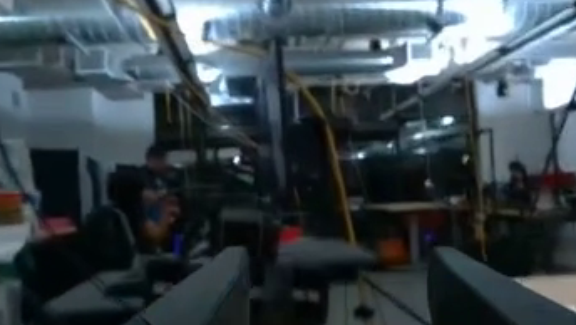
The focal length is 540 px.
<question>Work out how far the spot at pixel x=392, y=108 is from the camera's viewpoint. Report lengths in meters. No need to be exact.</question>
<answer>Approximately 5.7 metres.</answer>
<question>Which object, the spot at pixel x=529, y=98 or the spot at pixel x=27, y=287, has more distance to the camera?</question>
<answer>The spot at pixel x=529, y=98.</answer>
<question>Is the spot at pixel x=114, y=71 nearer to the camera than the spot at pixel x=51, y=2, or the other way round?</question>
<answer>The spot at pixel x=51, y=2.</answer>
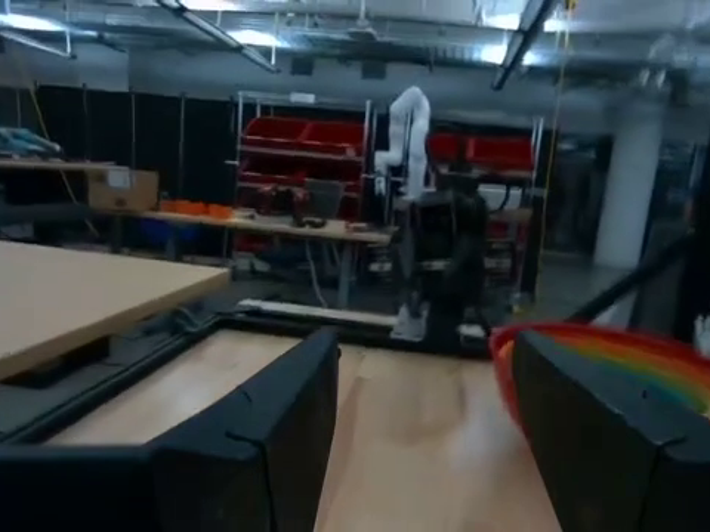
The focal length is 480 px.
<question>Work out how far the spot at pixel x=471, y=37 is from the camera's viewpoint. Report lengths in meters. No need to be exact.</question>
<answer>Approximately 4.4 metres.</answer>
<question>Which object, the spot at pixel x=351, y=89 or the spot at pixel x=292, y=173, has more distance to the camera?</question>
<answer>The spot at pixel x=351, y=89.</answer>
<question>Is the spot at pixel x=89, y=201 nearer to the camera than the spot at pixel x=354, y=185, or the other way round?</question>
<answer>The spot at pixel x=89, y=201.</answer>
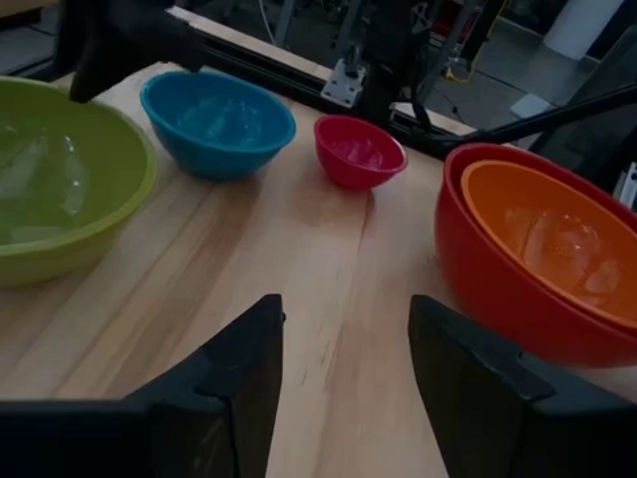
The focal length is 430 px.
<question>Work out how far the spot at pixel x=511, y=218 is from the camera's viewpoint. Report lengths in meters. No need to be exact.</question>
<answer>Approximately 0.5 metres.</answer>
<question>Which object, the spot at pixel x=175, y=44 or the spot at pixel x=595, y=364, has more distance to the camera?</question>
<answer>The spot at pixel x=595, y=364.</answer>
<question>Is the spot at pixel x=628, y=193 nearer to the camera than the spot at pixel x=279, y=234, or the other way round?</question>
<answer>The spot at pixel x=279, y=234.</answer>
